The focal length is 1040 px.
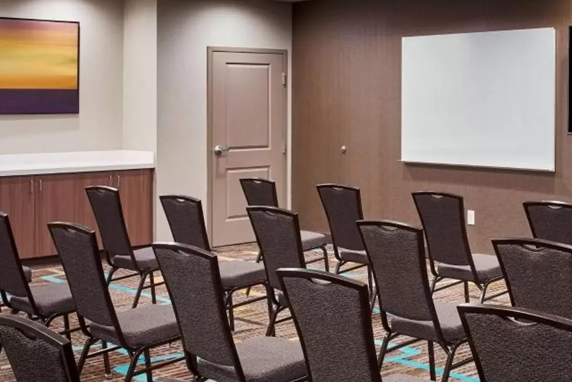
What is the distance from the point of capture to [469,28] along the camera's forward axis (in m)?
10.2

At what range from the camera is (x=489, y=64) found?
32.7 feet

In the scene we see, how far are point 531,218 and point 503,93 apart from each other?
414 centimetres

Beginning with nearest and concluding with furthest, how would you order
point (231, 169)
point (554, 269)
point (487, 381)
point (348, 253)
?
point (487, 381), point (554, 269), point (348, 253), point (231, 169)

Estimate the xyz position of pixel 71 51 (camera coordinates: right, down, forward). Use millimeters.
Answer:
(-2192, -1428, 11434)

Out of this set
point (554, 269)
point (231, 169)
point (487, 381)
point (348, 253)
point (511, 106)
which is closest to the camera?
point (487, 381)

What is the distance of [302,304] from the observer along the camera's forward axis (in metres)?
3.53

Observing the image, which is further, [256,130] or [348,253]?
[256,130]

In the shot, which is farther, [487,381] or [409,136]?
[409,136]

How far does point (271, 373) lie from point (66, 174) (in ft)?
22.5

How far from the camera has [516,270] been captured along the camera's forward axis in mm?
4360

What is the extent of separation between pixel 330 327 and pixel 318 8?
29.3ft

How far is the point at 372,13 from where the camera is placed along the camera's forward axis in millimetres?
11276

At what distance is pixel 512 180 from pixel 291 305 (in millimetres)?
6504

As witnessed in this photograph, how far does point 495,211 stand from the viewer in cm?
992

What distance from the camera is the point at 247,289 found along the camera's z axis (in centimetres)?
689

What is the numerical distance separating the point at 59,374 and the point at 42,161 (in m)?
8.52

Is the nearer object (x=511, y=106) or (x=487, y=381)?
(x=487, y=381)

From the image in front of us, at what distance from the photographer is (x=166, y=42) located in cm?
1132

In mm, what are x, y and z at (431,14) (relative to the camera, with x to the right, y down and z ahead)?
(1468, -1766, 10574)

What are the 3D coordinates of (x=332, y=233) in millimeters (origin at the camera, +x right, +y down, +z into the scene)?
(312, 286, 7067)

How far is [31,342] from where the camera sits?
2.71m

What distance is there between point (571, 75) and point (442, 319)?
4.88 metres
